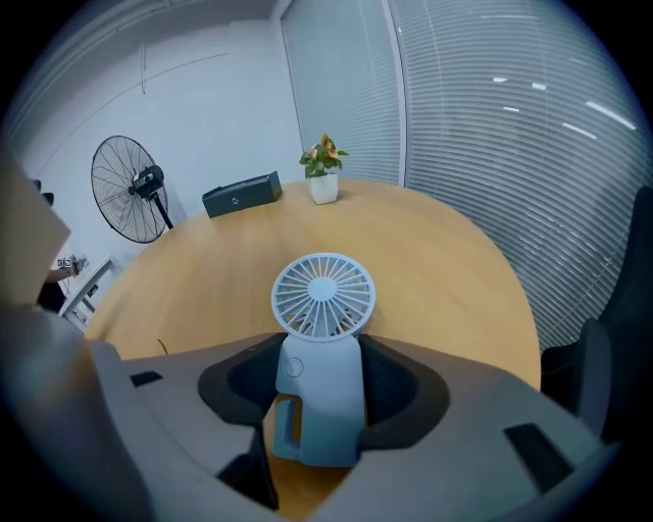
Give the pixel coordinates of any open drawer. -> no open drawer in this image
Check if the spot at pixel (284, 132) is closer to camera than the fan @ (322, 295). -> no
